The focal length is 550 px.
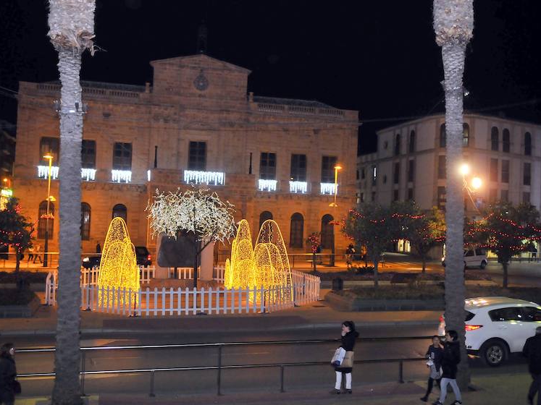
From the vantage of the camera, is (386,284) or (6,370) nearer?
(6,370)

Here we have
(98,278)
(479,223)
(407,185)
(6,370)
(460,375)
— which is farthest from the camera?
(407,185)

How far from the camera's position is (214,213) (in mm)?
21525

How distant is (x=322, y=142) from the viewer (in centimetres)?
4781

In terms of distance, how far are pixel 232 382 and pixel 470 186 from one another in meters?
43.2

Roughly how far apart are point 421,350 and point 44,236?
34963 millimetres

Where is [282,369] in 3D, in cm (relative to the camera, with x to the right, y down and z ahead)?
(21, 306, 1006)

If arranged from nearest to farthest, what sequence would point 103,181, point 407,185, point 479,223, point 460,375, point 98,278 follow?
point 460,375
point 98,278
point 479,223
point 103,181
point 407,185

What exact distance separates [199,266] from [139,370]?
16.2 meters

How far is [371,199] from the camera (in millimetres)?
70144

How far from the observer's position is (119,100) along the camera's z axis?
43733 millimetres

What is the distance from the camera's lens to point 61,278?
8.63 metres

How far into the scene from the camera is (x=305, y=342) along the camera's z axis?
1025 cm

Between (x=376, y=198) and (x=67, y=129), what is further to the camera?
(x=376, y=198)

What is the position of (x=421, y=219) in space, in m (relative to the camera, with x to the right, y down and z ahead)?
(8.00, 0.90, 29.09)

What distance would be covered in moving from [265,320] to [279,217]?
2811 cm

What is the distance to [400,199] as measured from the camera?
6061 cm

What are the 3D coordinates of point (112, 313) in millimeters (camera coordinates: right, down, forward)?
(-5572, 3924, 19375)

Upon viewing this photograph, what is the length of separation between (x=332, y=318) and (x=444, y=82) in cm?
1061

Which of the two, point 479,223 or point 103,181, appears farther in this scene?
point 103,181

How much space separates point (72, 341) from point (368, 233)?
19872 millimetres

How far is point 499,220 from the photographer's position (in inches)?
1027

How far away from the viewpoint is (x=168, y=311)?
19963 mm
